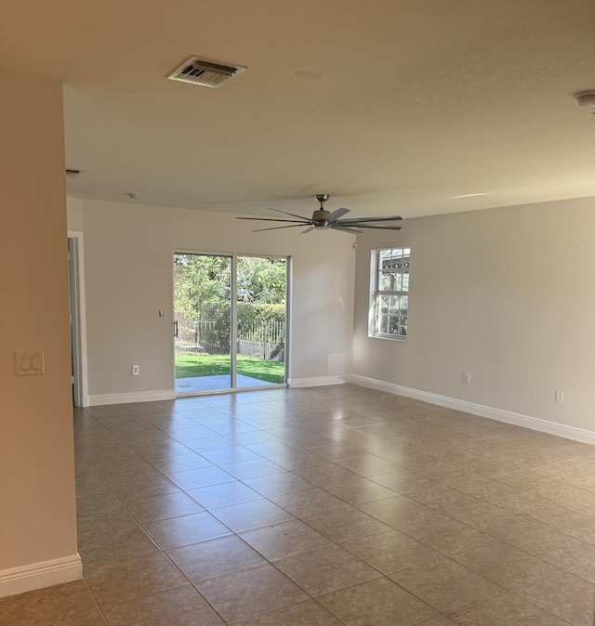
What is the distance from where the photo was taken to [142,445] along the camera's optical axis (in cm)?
480

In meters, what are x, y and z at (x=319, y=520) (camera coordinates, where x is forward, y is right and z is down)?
(3.34, 0.14, 1.33)

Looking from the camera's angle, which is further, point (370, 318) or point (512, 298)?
point (370, 318)

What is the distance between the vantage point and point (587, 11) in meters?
1.73

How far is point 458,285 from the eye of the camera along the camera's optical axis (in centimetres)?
641

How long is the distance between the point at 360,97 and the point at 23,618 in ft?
9.38

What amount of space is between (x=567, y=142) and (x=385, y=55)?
1785 millimetres

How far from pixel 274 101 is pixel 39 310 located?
1534 mm

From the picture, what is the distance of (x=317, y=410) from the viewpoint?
6.33 meters

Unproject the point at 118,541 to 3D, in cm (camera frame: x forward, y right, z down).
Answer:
(303, -104, 132)

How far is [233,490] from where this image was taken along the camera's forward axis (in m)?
3.79

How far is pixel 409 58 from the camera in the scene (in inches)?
83.0

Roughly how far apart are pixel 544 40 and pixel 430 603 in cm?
247

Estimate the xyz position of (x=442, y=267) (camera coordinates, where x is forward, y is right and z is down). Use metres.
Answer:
(6.61, 1.84, -0.57)

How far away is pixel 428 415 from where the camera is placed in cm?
616

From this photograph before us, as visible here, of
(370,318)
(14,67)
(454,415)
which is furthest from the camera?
(370,318)

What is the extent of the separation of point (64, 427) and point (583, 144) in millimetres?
3448

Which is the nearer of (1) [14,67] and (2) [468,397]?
(1) [14,67]

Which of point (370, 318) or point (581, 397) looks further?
point (370, 318)

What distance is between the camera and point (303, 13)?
5.78 feet

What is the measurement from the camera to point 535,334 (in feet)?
18.2

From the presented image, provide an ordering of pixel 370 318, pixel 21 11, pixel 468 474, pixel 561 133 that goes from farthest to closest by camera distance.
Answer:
pixel 370 318 → pixel 468 474 → pixel 561 133 → pixel 21 11

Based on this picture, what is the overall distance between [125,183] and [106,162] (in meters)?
0.90
